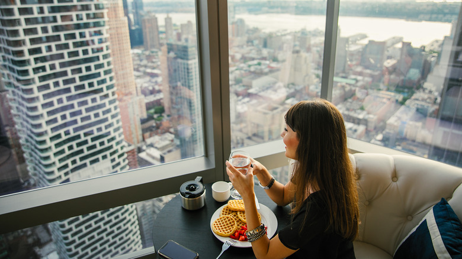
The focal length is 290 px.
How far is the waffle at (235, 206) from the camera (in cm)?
145.4
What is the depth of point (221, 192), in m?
1.57
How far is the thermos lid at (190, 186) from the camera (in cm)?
152.1
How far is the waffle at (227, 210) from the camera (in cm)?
143.3
